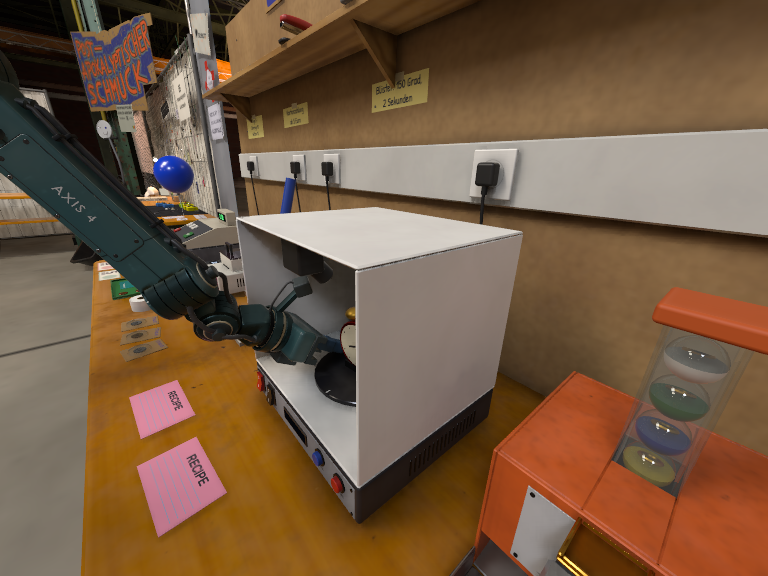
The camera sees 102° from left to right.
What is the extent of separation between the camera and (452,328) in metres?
0.377

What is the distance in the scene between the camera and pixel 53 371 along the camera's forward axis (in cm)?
184.5

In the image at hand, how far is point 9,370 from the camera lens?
6.048 feet

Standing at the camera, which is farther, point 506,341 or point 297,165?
point 297,165

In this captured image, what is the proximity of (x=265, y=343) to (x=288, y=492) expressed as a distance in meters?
0.201

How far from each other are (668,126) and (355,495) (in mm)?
595

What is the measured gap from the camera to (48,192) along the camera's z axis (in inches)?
11.33

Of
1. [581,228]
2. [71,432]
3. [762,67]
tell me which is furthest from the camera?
[71,432]

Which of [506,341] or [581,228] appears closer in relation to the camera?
[581,228]

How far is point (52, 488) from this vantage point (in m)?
1.189

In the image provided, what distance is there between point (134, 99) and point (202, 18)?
202.5 cm

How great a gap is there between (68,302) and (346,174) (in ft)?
10.763

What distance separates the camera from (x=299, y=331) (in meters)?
0.454

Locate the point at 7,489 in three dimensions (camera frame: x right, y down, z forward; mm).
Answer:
(-1431, 766, 1181)

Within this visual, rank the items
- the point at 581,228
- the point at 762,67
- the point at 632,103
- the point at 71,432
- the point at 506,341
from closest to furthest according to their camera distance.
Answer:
the point at 762,67 < the point at 632,103 < the point at 581,228 < the point at 506,341 < the point at 71,432

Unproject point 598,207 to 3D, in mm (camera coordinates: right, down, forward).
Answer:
(313, -117, 453)

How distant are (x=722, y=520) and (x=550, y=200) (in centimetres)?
41.4

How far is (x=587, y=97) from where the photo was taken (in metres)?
0.452

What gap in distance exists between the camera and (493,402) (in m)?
0.584

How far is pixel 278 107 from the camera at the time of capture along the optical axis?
1173 mm

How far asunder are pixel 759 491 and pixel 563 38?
22.58 inches

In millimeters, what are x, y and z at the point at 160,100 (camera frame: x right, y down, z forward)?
(-2587, -2171, 3596)

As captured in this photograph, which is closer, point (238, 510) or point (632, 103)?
point (238, 510)
